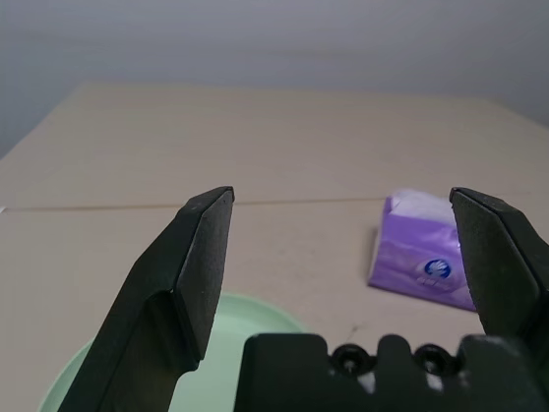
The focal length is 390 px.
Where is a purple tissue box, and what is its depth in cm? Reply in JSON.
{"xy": [424, 260], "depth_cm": 37.0}
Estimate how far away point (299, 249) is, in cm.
44.6
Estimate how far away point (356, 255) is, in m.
0.448
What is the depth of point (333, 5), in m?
1.341
